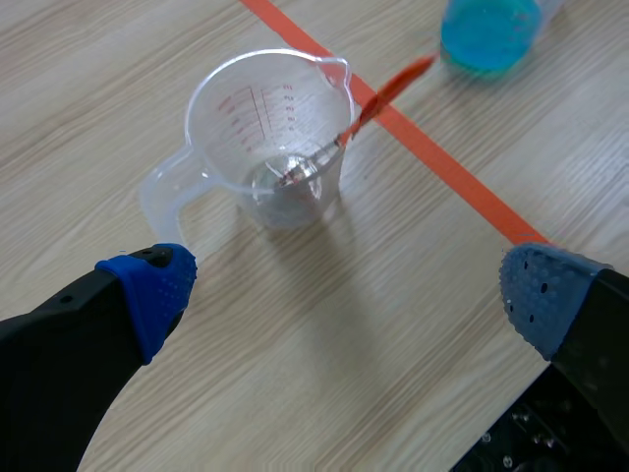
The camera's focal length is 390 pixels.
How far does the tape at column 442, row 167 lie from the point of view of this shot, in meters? 0.292 meters.
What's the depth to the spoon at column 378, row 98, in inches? 12.3 inches.
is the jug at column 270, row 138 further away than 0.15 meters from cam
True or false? True.
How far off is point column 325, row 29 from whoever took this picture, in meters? 0.348 meters.
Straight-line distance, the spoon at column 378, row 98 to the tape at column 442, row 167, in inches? 3.1 inches.
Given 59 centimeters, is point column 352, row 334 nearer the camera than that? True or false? True.
